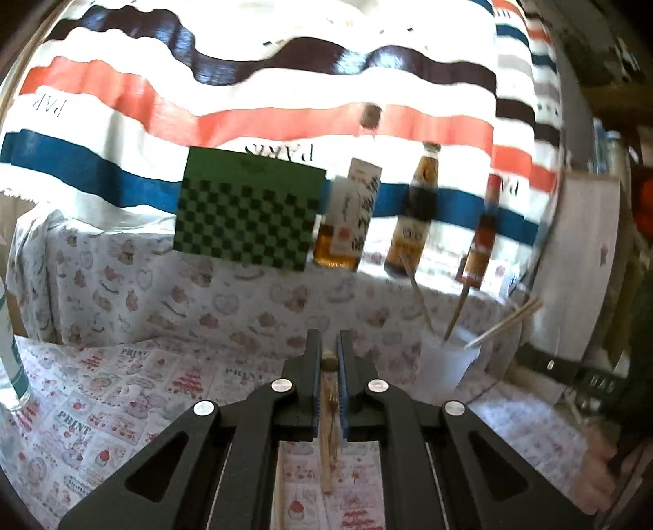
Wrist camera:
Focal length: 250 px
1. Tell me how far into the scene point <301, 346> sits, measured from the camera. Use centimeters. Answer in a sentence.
The distance from the camera to point <301, 346> is 36.4 cm.
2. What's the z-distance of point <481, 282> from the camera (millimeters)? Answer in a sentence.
Measured from the camera, point <481, 282> is 459 mm away.
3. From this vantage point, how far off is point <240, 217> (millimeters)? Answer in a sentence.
The z-distance from the camera to point <240, 217> is 278 mm.
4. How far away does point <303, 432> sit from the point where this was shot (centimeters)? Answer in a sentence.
Point <303, 432> appears at a camera distance of 6.6 cm.
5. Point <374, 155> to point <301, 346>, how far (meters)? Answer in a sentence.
A straight line from point <374, 155> to point <301, 346> would be 0.302 m long.
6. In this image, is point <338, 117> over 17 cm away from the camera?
Yes.
